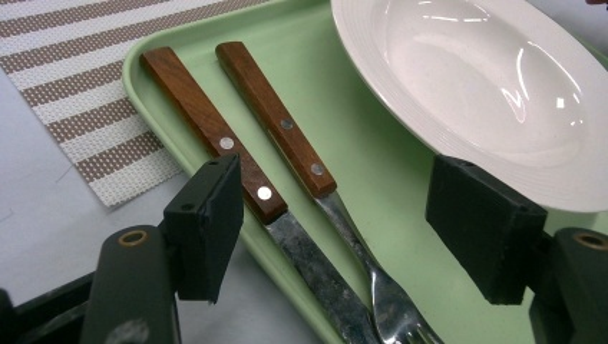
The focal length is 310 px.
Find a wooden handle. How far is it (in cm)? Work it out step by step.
Pixel: (237, 62)
Endpoints: (263, 126), (287, 110)
Size in the image = √((287 − 263)² + (126 − 110)²) = 29 px
Physical size ≈ 1.4 cm
Depth = focal length × physical size ÷ size in the image = 310 × 1.4 ÷ 29 = 15.0 cm
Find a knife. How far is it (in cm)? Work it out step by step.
Pixel: (347, 311)
Endpoints: (249, 205), (273, 187)
Size in the image = √((273 − 249)² + (205 − 187)²) = 30 px
Physical size ≈ 1.2 cm
Depth = focal length × physical size ÷ size in the image = 310 × 1.2 ÷ 30 = 12.4 cm
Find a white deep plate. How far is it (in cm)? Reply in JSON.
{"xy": [478, 72], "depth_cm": 24.2}
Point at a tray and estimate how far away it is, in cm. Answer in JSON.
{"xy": [374, 155], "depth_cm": 17.0}
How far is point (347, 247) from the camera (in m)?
0.137
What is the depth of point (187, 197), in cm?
7.2
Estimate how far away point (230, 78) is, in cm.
16.7
